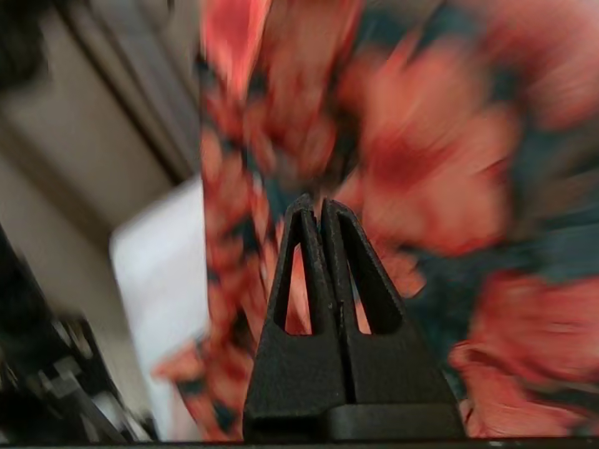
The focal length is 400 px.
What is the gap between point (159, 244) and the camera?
0.802m

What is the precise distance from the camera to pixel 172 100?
1.218m

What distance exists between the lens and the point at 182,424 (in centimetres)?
55.5

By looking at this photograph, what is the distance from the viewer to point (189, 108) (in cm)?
126.8

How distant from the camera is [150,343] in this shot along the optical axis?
664mm
